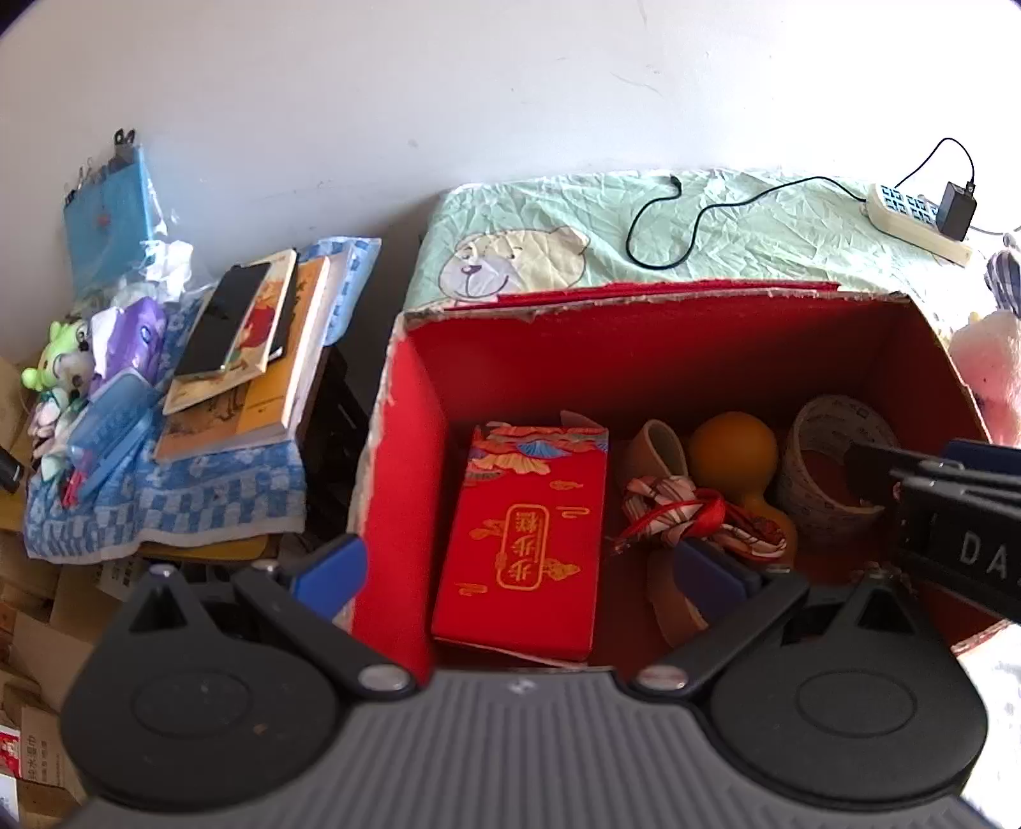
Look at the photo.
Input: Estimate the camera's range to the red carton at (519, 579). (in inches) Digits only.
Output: 9
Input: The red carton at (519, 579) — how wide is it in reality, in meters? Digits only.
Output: 0.08
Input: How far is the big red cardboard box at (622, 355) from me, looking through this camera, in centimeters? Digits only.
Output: 25
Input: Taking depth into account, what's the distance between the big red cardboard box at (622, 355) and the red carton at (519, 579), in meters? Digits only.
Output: 0.13
